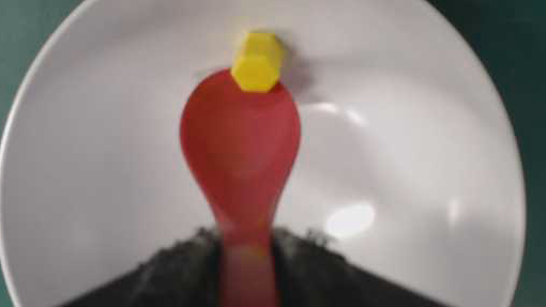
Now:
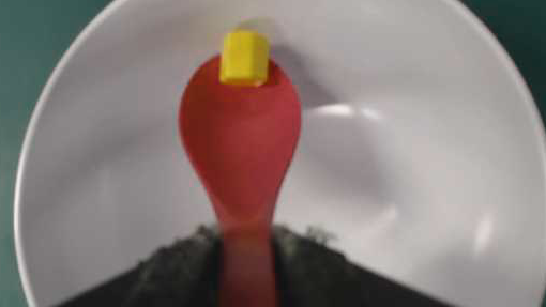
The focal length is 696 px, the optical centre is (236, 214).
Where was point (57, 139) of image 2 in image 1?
[46, 130]
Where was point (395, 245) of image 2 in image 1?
[382, 236]
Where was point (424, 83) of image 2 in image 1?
[423, 85]
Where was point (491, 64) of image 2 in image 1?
[491, 92]
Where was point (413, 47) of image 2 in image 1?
[415, 51]
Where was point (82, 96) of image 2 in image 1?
[71, 85]
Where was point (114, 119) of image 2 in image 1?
[104, 100]
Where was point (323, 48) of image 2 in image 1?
[322, 36]
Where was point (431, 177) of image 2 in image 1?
[423, 174]
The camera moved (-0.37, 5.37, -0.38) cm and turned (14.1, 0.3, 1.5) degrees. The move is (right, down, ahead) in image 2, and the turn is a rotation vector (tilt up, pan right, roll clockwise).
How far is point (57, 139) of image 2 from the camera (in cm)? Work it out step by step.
Same point in image 1: (46, 130)
Lens distortion: small
Without the rotation = (46, 130) rotated by (-14.1, -0.3, -1.5) degrees = (42, 307)
Parallax in y = 307 - 139 = 168 px
Pixels from centre = 307 - 214 = 93 px
Depth = (focal length * move down - pixels from centre * move ahead) / parallax = (696 * 5.37 - 93 * (-0.38)) / 168 = (3737.52 - (-35.34)) / 168 = 3772.86 / 168 = 22.5 cm
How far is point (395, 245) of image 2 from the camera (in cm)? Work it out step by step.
Same point in image 1: (382, 236)
Lens distortion: small
Without the rotation = (382, 236) rotated by (-14.1, -0.3, -1.5) degrees = (387, 408)
Parallax in y = 408 - 245 = 163 px
Pixels from centre = 408 - 214 = 194 px
Depth = (focal length * move down - pixels from centre * move ahead) / parallax = (696 * 5.37 - 194 * (-0.38)) / 163 = (3737.52 - (-73.72)) / 163 = 3811.24 / 163 = 23.4 cm
